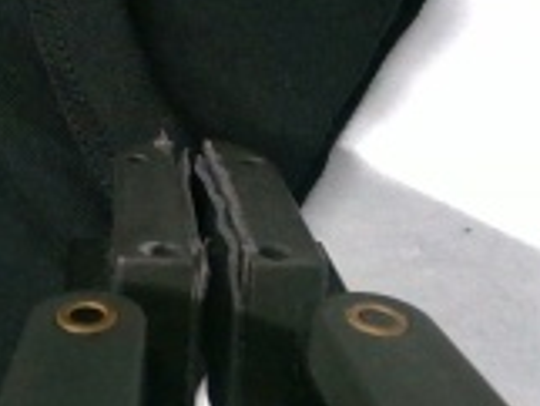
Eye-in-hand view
Figure out whether pixel (21, 62) or pixel (55, 320) is nearer the camera.
A) pixel (55, 320) B) pixel (21, 62)
Answer: A)
Give me the direct distance from pixel (21, 62) to pixel (162, 377).
A) 2.7 inches B) 1.3 inches
Answer: A)
which one is more distant pixel (350, 266) or pixel (162, 377)
A) pixel (350, 266) B) pixel (162, 377)
Answer: A)
Please tell me the depth of pixel (152, 223) as seen from the camera.
A) 5.1 inches B) 3.3 inches
Answer: B)
